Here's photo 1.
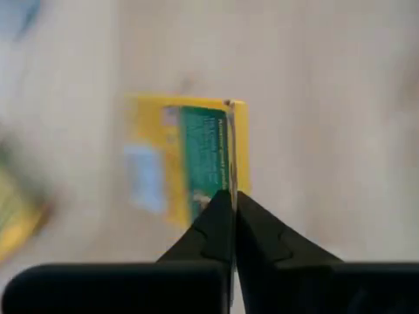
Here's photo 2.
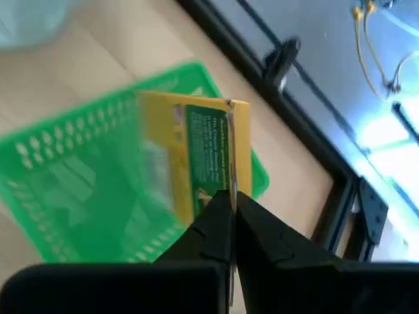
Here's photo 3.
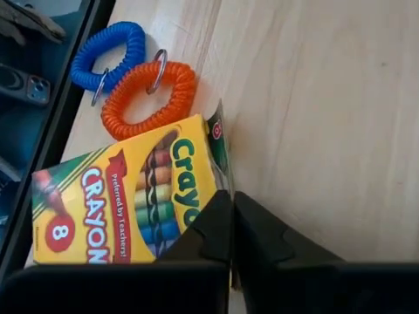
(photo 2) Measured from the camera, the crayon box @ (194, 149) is 12 cm away.
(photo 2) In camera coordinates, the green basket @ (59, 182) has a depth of 20 cm.
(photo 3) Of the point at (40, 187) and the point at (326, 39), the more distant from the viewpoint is the point at (40, 187).
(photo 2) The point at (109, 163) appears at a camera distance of 22 cm.
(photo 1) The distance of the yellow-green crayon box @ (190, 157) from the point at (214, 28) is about 15 cm.
